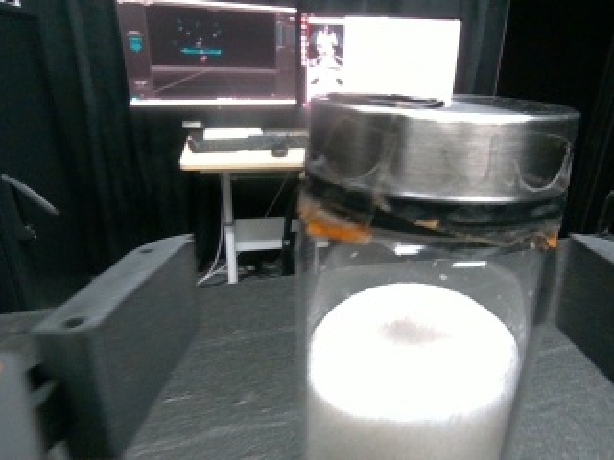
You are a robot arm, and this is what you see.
Tell me if the spot at pixel (29, 123) is beyond 9 feet from the camera.
Options: Yes | No

No

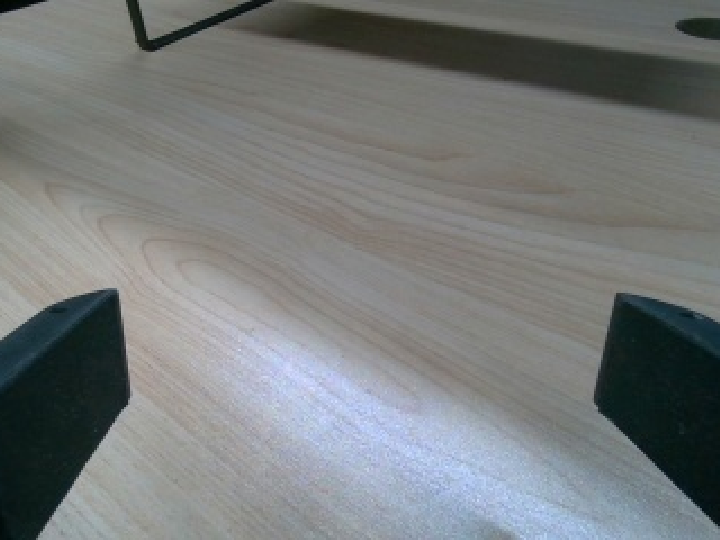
Tell me if the rack at (149, 43) is beyond 0.9 feet from the camera.
Options: Yes | No

Yes

